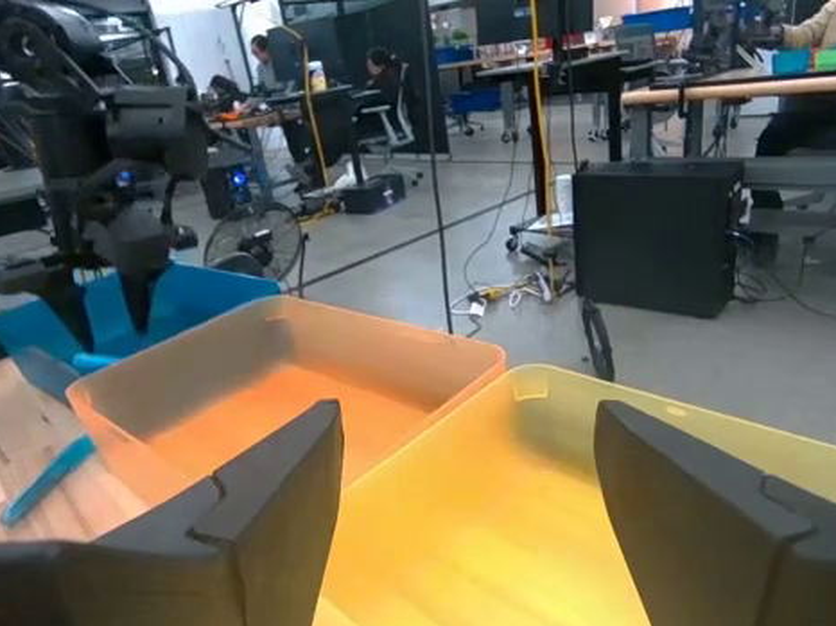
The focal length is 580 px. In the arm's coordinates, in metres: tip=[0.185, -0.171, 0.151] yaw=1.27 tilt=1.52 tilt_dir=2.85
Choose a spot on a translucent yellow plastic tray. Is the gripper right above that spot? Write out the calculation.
Translucent yellow plastic tray: pixel (478, 558)
Going straight down, the gripper lands: below the image
Offset right in the image ≈ -0.002 m
Offset up in the image ≈ 0.134 m
Image right, in the arm's axes = (cos(yaw), sin(yaw)) = (cos(1.27), sin(1.27)) = (0.296, 0.955)
Image up, in the arm's axes = (-sin(yaw), cos(yaw)) = (-0.955, 0.296)
Move = offset right × image right + offset up × image up = -0.002 × (0.296, 0.955) + 0.134 × (-0.955, 0.296) = (-0.129, 0.038) m
Goal = tip + move = (0.185, -0.171) + (-0.129, 0.038) = (0.056, -0.133) m
Distance to move = √((-0.129)² + 0.038²) = 0.134 m
Lined up (within 0.02 m)? 0.134 ≥ 0.02, so no
